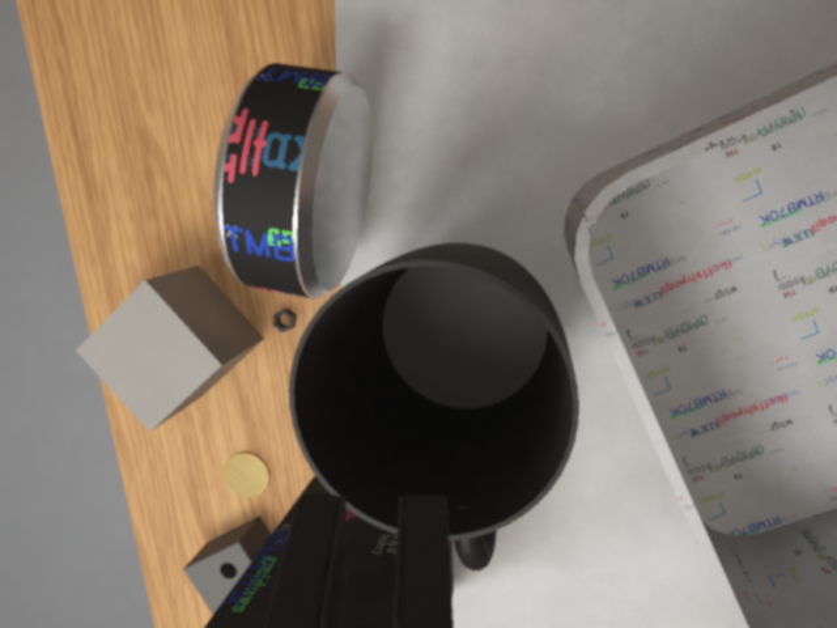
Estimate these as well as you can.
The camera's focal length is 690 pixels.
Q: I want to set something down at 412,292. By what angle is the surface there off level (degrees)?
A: 0
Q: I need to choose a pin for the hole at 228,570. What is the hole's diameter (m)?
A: 0.01
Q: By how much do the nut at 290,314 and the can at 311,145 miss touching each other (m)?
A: 0.03
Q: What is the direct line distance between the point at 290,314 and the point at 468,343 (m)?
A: 0.08
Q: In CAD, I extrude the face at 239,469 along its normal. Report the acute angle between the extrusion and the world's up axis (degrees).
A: 0
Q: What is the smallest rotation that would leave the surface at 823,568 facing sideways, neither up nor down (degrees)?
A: 0
